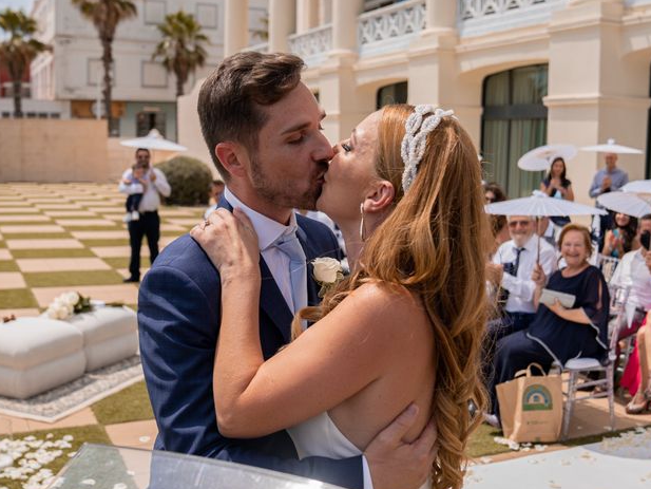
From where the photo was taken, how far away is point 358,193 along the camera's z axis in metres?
2.17

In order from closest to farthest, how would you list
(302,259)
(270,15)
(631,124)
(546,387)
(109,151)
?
(302,259) → (546,387) → (631,124) → (270,15) → (109,151)

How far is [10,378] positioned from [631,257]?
617cm

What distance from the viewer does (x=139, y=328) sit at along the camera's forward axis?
216 centimetres

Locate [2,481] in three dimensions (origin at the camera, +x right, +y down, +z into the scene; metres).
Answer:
(-2.12, 1.55, 5.23)

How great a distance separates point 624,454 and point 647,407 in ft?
4.11

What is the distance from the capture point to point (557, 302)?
679 centimetres

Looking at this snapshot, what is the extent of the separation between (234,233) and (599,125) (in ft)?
42.9

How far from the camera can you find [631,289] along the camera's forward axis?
7.96 meters

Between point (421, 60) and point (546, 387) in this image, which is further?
point (421, 60)

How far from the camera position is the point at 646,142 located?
14.9 metres

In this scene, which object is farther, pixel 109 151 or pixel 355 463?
pixel 109 151

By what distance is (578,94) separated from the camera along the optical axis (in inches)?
567

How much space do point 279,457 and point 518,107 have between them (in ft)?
56.7

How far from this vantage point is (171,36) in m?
55.2

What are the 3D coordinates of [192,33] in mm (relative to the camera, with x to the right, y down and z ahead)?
(-9148, -14520, 55011)

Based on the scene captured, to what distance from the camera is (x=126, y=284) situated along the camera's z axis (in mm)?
12644

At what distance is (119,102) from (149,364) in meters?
58.6

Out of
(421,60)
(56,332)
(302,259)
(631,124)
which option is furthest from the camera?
(421,60)

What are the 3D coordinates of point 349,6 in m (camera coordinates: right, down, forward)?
(0.70, -6.80, 22.91)

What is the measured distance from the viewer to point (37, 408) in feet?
22.2

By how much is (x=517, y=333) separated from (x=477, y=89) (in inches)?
516

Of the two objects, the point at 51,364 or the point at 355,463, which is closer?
the point at 355,463
